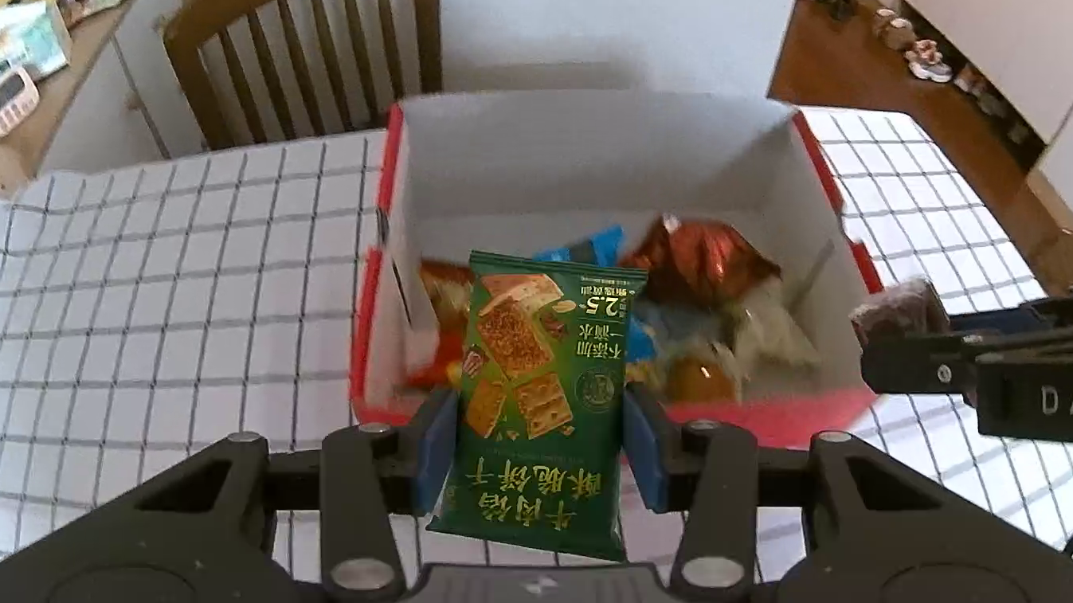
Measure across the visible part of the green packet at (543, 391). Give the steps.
True span: about 7.5 cm
Edges: (526, 546), (558, 262)
Span in pixels = sqrt((558 - 526)^2 + (546 - 262)^2) = 286 px
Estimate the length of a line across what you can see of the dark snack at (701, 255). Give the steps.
True span: about 5.1 cm
Edges: (695, 306), (706, 221)
Span in pixels = sqrt((706 - 695)^2 + (306 - 221)^2) = 86 px
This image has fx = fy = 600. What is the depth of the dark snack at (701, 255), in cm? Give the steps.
Depth = focal length * true span / span in pixels = 600 * 5.1 / 86 = 35.6 cm
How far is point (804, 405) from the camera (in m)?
0.254
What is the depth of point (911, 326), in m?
0.166
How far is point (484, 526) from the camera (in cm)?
13.8
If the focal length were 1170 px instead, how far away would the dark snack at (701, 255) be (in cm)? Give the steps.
Depth = focal length * true span / span in pixels = 1170 * 5.1 / 86 = 69.4 cm
